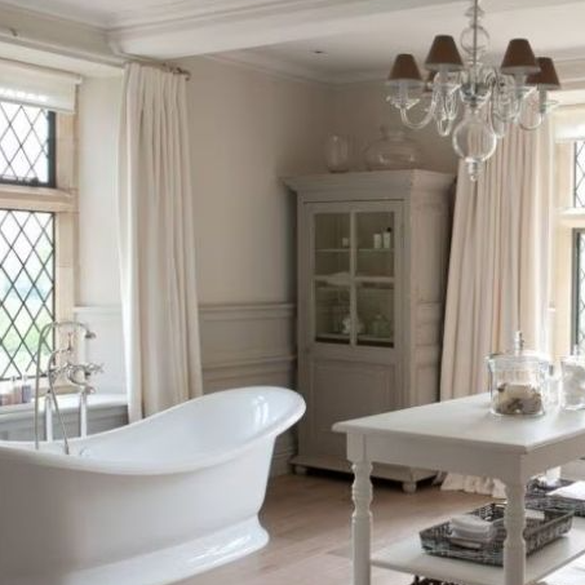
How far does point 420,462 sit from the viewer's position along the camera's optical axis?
3158 millimetres

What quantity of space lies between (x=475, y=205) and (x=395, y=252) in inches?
21.8

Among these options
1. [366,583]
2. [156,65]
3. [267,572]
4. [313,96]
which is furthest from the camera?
[313,96]

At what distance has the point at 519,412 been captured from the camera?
3491mm

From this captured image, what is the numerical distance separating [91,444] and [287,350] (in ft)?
7.03

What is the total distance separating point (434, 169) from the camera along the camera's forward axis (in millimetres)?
6574

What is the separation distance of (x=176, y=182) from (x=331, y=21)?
4.45ft

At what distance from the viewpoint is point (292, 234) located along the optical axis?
22.1 feet

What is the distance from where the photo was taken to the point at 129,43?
528cm

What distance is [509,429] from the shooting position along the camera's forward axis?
3.20 metres

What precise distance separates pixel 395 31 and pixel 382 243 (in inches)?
51.7

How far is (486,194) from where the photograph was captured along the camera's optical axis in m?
6.17

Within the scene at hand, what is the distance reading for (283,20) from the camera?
188 inches

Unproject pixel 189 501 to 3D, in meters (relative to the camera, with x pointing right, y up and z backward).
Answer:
(-0.44, -0.90, -4.46)

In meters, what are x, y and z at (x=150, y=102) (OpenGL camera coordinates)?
(-0.75, 1.00, -5.47)

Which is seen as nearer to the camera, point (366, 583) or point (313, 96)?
point (366, 583)

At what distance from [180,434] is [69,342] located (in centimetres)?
90

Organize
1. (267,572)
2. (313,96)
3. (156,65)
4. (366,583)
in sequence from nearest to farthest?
1. (366,583)
2. (267,572)
3. (156,65)
4. (313,96)

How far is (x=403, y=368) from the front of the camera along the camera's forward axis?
6.16m

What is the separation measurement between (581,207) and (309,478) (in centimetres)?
237

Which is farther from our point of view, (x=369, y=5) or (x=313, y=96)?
(x=313, y=96)

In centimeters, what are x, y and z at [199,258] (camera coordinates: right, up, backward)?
(-54, 19, -601)

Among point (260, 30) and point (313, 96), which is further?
point (313, 96)
